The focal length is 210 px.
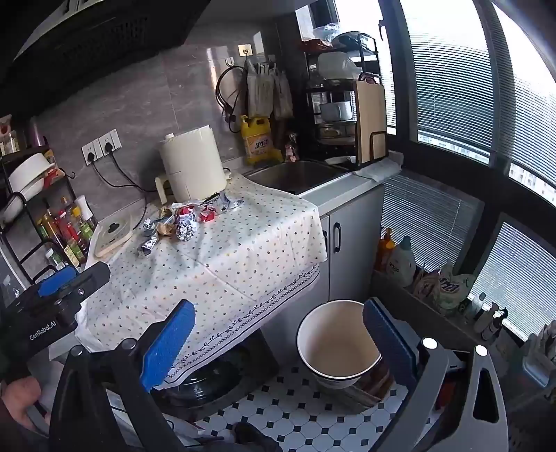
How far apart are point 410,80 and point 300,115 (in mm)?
560

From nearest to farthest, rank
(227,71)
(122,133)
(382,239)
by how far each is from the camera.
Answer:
(122,133) → (227,71) → (382,239)

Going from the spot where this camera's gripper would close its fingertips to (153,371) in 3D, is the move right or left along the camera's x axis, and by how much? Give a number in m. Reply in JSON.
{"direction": "left", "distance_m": 0.053}

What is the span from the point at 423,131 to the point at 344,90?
34.4 cm

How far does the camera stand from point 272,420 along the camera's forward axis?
0.810 m

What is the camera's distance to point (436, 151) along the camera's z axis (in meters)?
0.604

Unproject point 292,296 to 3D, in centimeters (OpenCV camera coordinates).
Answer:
(4.7, 18.7, 67.4)

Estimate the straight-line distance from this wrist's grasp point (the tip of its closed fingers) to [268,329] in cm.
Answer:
67.5

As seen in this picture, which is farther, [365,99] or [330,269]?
[330,269]

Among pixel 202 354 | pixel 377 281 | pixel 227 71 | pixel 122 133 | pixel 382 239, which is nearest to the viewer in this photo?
pixel 202 354

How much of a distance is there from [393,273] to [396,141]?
0.627 meters

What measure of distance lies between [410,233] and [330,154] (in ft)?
1.751

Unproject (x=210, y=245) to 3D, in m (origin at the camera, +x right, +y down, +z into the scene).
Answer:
(-0.163, 0.017, 0.505)

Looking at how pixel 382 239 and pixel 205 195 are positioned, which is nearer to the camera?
pixel 205 195

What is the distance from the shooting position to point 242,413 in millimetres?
856

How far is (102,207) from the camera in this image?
698 mm

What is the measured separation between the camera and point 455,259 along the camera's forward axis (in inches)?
28.19

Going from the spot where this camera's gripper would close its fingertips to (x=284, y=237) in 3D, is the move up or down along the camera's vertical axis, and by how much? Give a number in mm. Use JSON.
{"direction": "up", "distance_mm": 39}

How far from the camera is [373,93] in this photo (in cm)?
57.9

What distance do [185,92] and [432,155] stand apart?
104.8 cm

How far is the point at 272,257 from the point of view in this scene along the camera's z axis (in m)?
0.540

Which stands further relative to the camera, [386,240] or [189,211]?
[386,240]

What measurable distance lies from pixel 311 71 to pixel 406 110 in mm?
440

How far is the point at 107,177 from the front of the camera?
663mm

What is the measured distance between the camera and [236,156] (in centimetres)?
97.4

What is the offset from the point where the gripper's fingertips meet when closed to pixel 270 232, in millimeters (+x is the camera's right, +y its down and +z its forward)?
(-18, -52, 387)

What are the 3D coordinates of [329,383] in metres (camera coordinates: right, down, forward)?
(0.151, 0.420, 0.502)
